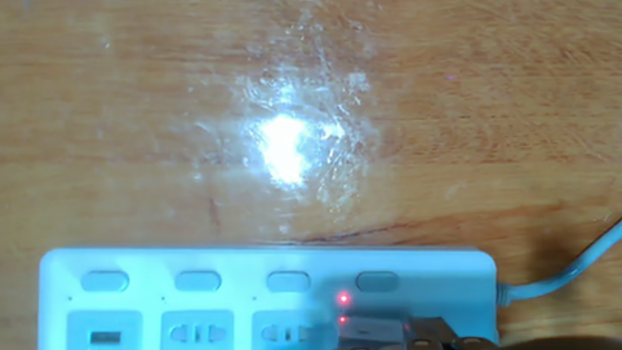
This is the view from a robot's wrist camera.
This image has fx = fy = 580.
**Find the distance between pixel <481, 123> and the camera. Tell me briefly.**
Seen from the camera, pixel <481, 123> lies at a depth of 31 centimeters.

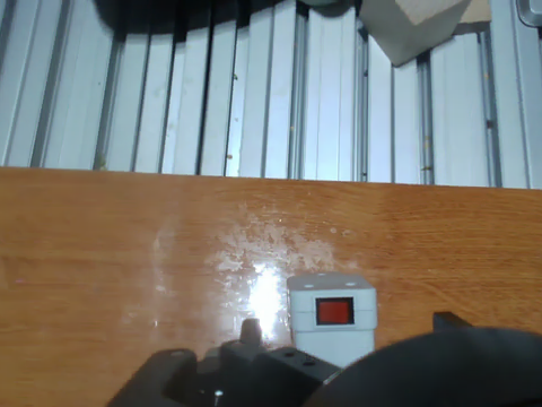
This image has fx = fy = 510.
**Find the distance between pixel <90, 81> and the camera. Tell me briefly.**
Seen from the camera, pixel <90, 81> lies at a depth of 38 centimeters.

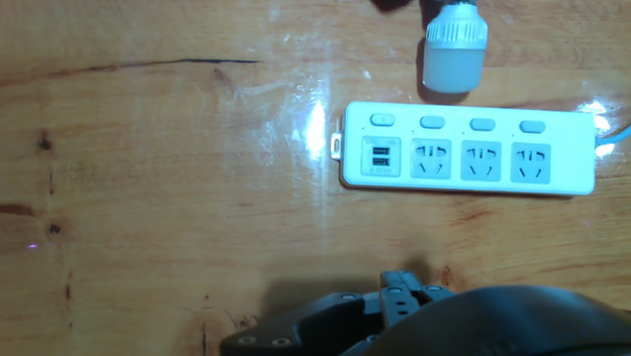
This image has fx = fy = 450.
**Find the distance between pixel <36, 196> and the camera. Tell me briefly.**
Seen from the camera, pixel <36, 196> lies at a depth of 39 centimeters.

